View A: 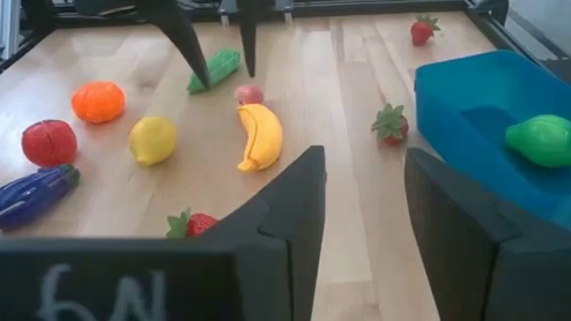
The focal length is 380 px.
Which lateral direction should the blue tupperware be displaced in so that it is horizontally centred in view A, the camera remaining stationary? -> Left.
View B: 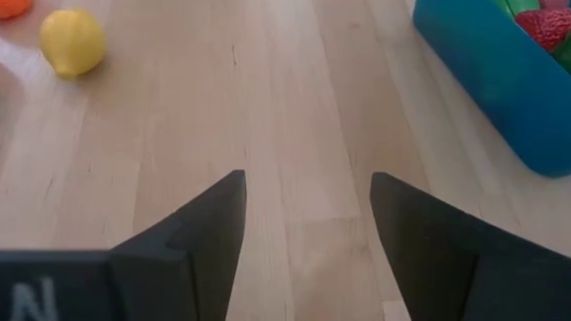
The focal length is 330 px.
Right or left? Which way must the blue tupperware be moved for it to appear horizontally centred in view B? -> Left.
